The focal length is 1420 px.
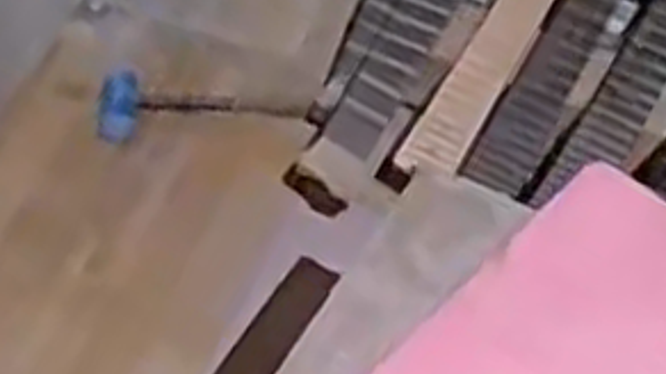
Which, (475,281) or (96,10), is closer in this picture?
(475,281)

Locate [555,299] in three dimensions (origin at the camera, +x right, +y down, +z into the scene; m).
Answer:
(0.132, 0.067, 0.857)

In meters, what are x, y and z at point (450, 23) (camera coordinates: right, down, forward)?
(0.116, -0.161, 1.407)

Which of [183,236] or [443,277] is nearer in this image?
[443,277]

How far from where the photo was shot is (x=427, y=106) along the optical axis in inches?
53.12

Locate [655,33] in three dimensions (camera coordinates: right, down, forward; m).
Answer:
(0.318, -0.152, 1.417)

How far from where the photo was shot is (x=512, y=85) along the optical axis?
1364 millimetres

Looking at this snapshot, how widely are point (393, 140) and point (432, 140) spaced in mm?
36

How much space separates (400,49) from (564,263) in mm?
562

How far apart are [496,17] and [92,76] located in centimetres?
41.6

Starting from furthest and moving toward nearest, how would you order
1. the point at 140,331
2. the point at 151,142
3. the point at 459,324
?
the point at 151,142
the point at 140,331
the point at 459,324

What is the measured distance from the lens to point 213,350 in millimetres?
1262

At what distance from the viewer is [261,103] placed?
141.4 cm

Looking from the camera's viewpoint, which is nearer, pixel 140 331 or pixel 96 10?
pixel 140 331

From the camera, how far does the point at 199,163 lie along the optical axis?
1389 millimetres

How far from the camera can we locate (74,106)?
4.730 ft

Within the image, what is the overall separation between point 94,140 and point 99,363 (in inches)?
10.31

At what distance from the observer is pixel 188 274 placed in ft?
4.296

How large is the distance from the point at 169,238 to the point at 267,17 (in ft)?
0.926

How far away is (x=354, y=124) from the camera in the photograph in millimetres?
1354

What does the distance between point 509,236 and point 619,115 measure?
0.516 metres

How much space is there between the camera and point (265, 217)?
4.379 feet

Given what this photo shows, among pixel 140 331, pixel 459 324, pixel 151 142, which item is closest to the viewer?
pixel 459 324
